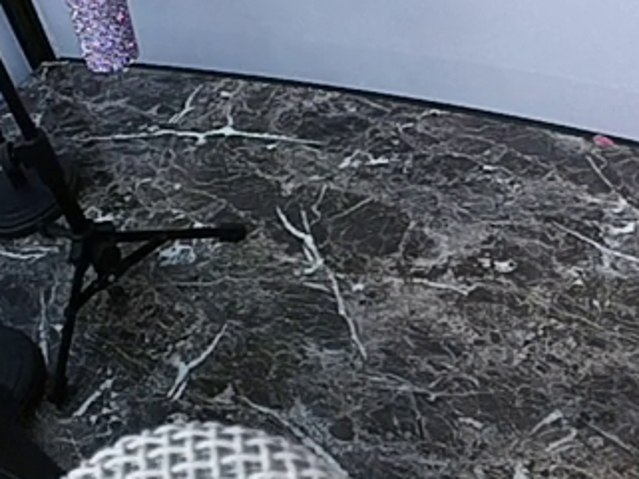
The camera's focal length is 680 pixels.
Going by depth from the camera, is the spot at <574, 305> the nearer one relative to the spot at <512, 144>?
yes
How far is the spot at <208, 402> from where the picture was taken in centimetres? Roughly is fine.
approx. 45 centimetres
Assess if the spot at <596, 243> is at a larger distance from the camera than the spot at <359, 148>.
no
Compute the depth of the spot at <52, 400> in camera coordinates. In centimetres, please. Roughly is fine.
approx. 46 centimetres
Compute the norm of the vector from the spot at <208, 402> to the spot at <574, 305>. In centimetres, please. Roughly is fine.
approx. 26 centimetres
If I'm looking through this camera, how far away is the spot at <516, 146> in centimetres? Roughly is fine.
approx. 58 centimetres
